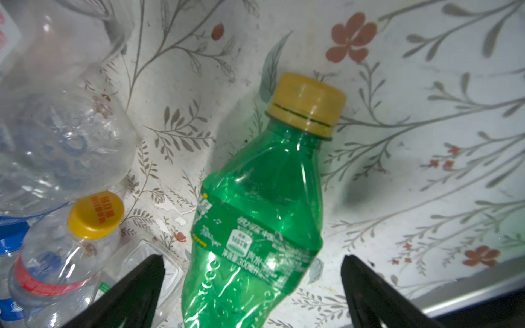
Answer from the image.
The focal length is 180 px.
Along the tool axis, the yellow cap @ (308, 103) sits beyond the tool tip by 2 centimetres.
To face the yellow cap @ (308, 103) head-on, the hand should translate 3 centimetres to the right and 7 centimetres up.
